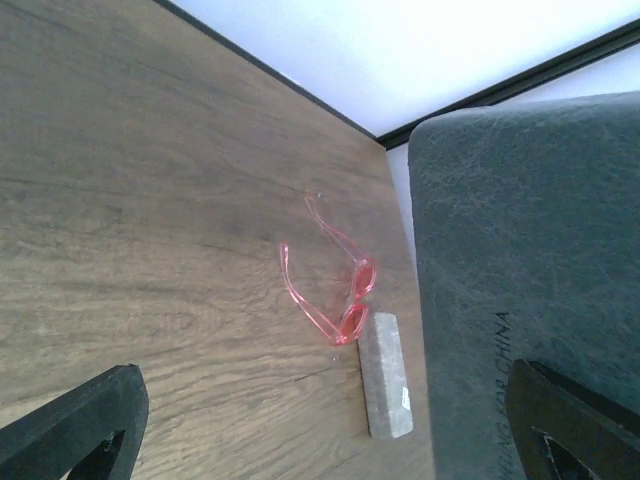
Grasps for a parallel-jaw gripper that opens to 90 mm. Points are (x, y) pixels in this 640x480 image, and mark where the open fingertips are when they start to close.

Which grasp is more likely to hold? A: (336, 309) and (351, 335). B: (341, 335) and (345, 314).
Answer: A

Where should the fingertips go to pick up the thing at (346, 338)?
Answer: [[331, 314], [350, 346]]

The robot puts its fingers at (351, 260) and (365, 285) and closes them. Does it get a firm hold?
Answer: Yes

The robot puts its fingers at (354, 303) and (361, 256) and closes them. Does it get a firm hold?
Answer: Yes

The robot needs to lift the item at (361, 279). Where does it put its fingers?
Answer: [[353, 303], [361, 255]]

